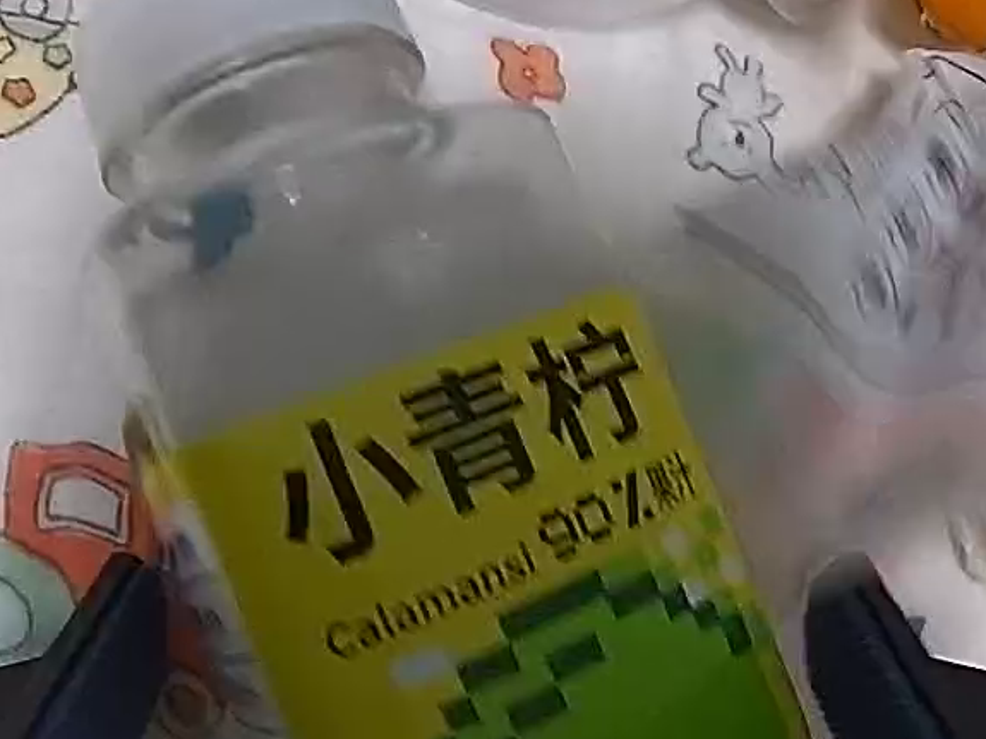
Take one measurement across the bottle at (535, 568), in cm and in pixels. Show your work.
Physical size ≈ 5.1 cm
Edge pixels: (230, 692), (718, 495)
Size in the image = √((718 - 230)² + (692 - 495)²) = 526 px
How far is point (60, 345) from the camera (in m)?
0.127
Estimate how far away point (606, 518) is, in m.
0.096
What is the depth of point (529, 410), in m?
0.096
